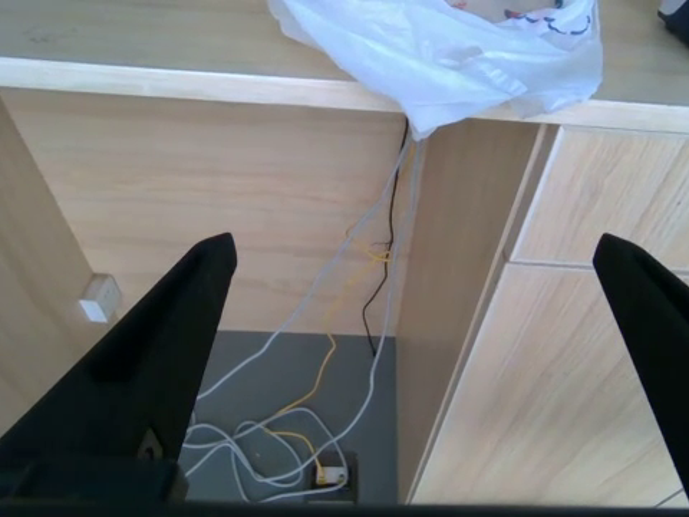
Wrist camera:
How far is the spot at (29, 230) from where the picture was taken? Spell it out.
ninety-five centimetres
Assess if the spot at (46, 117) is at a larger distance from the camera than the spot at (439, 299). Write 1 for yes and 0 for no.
1
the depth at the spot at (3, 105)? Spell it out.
eighty-seven centimetres
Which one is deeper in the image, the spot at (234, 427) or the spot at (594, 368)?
the spot at (234, 427)
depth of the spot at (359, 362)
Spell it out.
one hundred twenty-two centimetres
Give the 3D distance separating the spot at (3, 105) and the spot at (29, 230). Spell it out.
twenty-two centimetres
